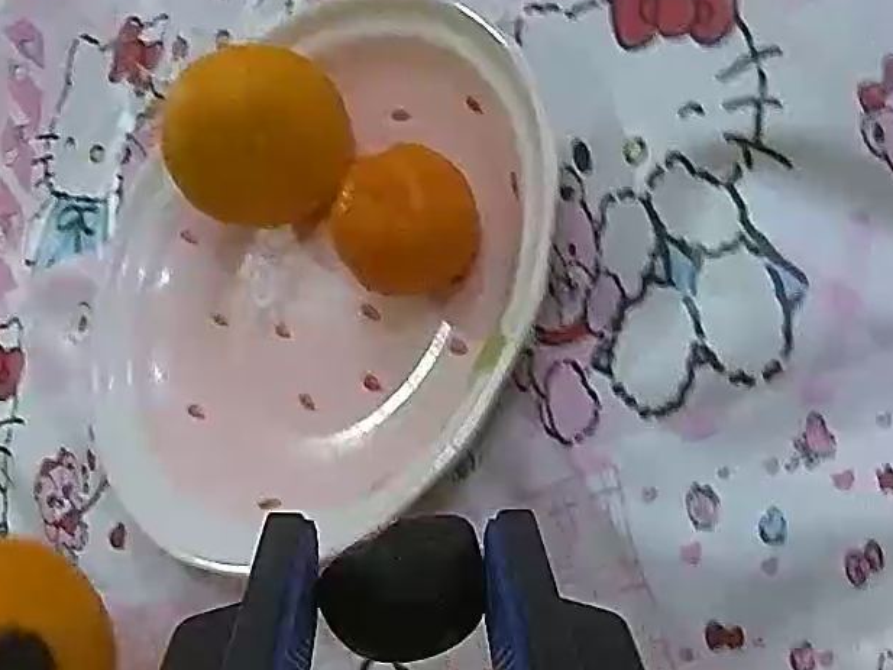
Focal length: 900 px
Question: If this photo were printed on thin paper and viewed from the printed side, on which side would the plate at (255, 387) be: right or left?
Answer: Left.

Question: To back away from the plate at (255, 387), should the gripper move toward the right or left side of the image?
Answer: Right.

